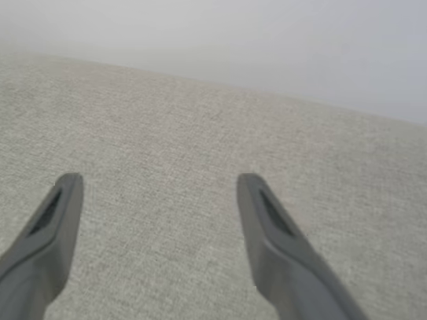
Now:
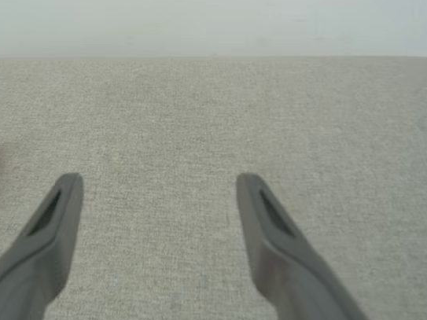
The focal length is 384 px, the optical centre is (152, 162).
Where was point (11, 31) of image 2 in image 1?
[185, 43]
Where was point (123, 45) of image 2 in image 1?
[315, 84]
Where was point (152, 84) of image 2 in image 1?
[399, 166]
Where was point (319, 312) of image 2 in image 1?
on the gripper
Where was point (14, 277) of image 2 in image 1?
on the gripper
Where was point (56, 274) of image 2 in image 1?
on the gripper
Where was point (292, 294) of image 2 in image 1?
on the gripper
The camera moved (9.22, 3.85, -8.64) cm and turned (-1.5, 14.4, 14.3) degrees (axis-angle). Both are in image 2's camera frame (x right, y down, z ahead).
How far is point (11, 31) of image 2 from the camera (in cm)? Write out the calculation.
Match in image 1: (185, 43)
Lens distortion: small
Without the rotation = (185, 43) rotated by (1.5, -14.4, -14.3) degrees = (56, 37)
Shift in x = 56 − 11 = 45 px
Pixels from centre = 56 − 152 = -96 px
Depth = (focal length × move right − pixels from centre × move ahead) ÷ shift = (384 × 9.22 − (-96) × (-8.64)) ÷ 45 = (3540.48 − 829.44) ÷ 45 = 2711.04 ÷ 45 = 60.2 cm
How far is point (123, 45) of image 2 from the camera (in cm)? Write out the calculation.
Match in image 1: (315, 84)
Lens distortion: small
Without the rotation = (315, 84) rotated by (1.5, -14.4, -14.3) degrees = (188, 55)
Shift in x = 188 − 123 = 65 px
Pixels from centre = 188 − 152 = 36 px
Depth = (focal length × move right − pixels from centre × move ahead) ÷ shift = (384 × 9.22 − 36 × (-8.64)) ÷ 65 = (3540.48 − (-311.04)) ÷ 65 = 3851.52 ÷ 65 = 59.3 cm
